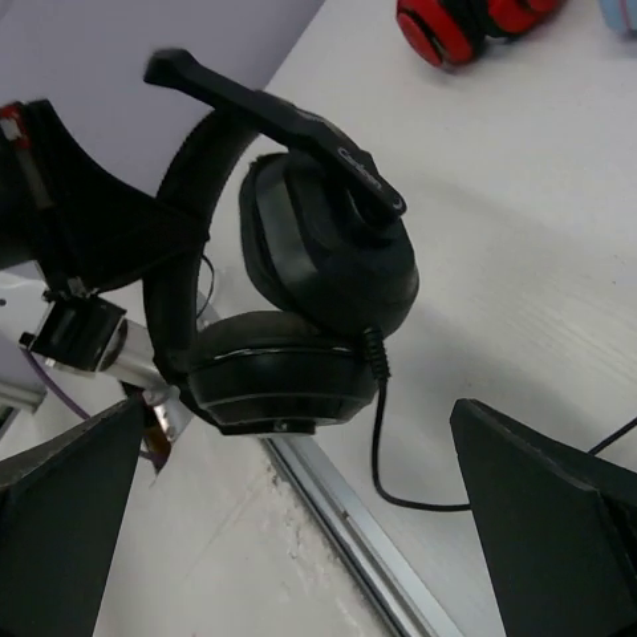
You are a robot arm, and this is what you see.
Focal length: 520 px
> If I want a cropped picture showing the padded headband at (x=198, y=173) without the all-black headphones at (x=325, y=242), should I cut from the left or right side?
Right.
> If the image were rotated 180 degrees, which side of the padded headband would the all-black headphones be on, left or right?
Left.
